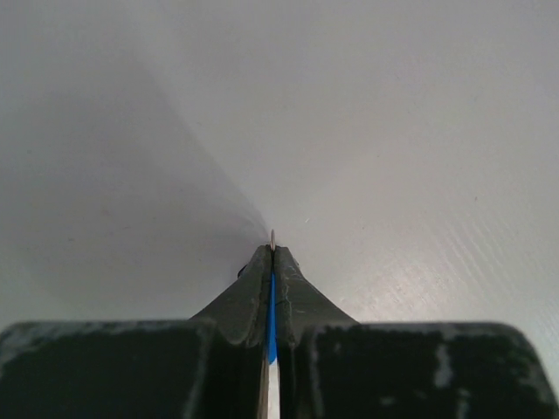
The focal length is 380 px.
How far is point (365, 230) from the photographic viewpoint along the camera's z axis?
166mm

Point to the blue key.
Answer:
(272, 327)

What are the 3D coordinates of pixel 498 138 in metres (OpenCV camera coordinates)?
(0.103, -0.034, 0.177)

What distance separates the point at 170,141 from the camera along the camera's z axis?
0.501 feet

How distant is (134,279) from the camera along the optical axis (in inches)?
5.90

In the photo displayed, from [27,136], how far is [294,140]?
0.105 metres

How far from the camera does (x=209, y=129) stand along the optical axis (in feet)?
0.510

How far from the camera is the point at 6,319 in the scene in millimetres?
142

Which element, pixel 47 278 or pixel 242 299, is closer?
pixel 242 299

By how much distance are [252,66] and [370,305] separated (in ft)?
0.376

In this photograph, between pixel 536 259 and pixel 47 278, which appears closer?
pixel 47 278

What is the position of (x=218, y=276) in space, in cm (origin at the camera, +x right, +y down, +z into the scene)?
(-2.5, 2.8, 15.5)

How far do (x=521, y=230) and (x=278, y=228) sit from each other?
0.117 meters

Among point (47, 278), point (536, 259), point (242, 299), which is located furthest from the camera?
point (536, 259)

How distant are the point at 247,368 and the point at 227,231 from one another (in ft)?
0.365

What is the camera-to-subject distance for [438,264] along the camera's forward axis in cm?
17.1

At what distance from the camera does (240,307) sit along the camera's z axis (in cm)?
8.6

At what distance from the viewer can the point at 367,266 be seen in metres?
0.166
